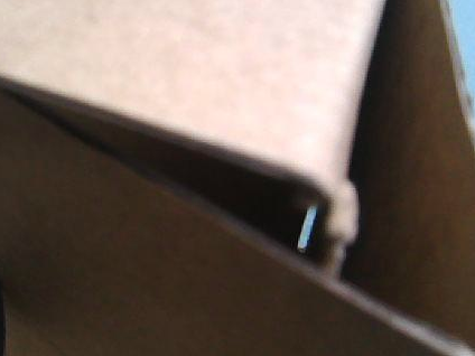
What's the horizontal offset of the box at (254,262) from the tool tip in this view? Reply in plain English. About 0.9 cm to the right.
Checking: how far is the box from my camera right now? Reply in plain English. I'd estimate 6.6 cm.
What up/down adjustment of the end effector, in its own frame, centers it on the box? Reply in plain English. Offset is 4.0 cm up.
